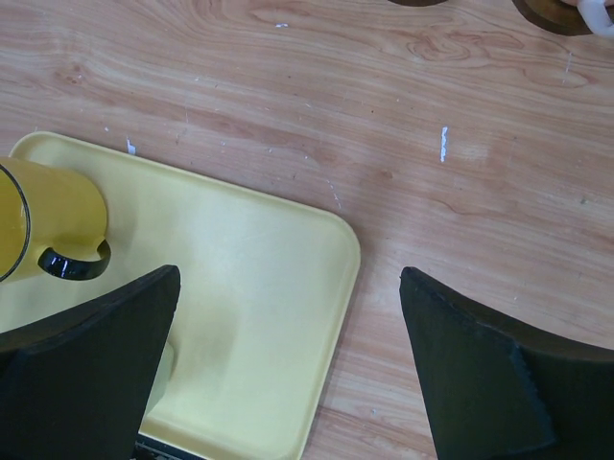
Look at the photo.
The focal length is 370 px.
i need the depth for the surface at (478, 30)
A rough figure will do. Say it as you would aloud. -> twenty-seven centimetres
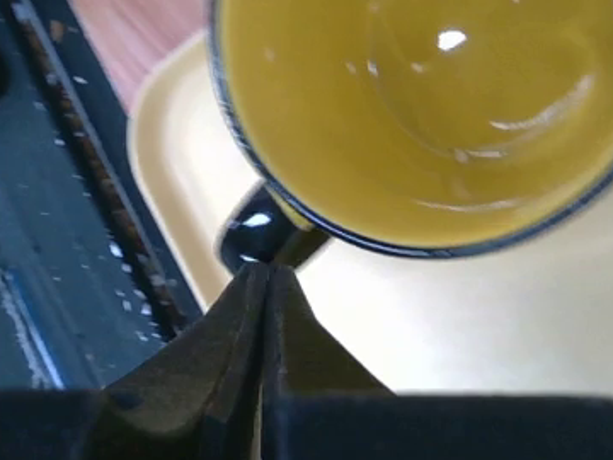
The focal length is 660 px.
i need the depth for the surface at (9, 287)
A rough figure will do. Say it as you would aloud. -> thirty centimetres
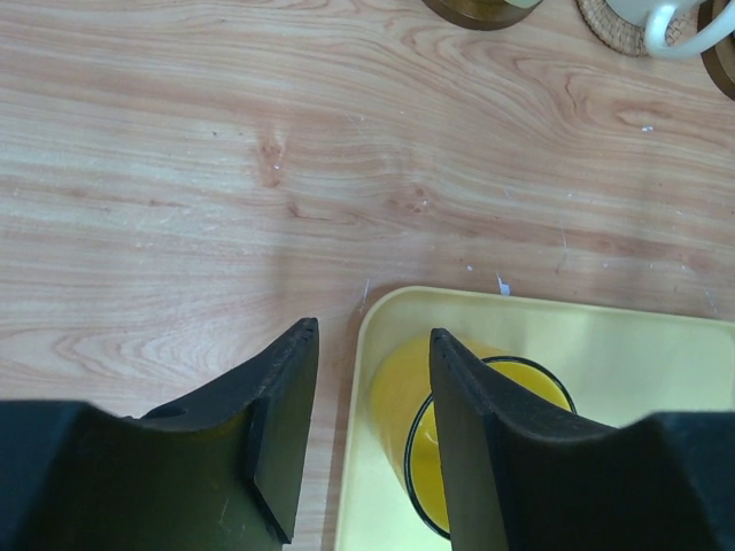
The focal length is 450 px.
i need the depth for the surface at (218, 404)
A rough figure will do. Say it as you would aloud. -> eight centimetres
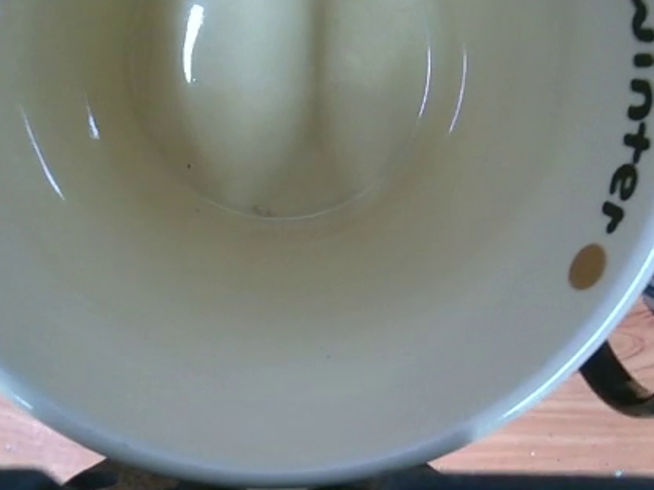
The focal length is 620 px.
i need the depth for the surface at (538, 421)
A rough figure will do. Say it as you would aloud. -> twenty-four centimetres
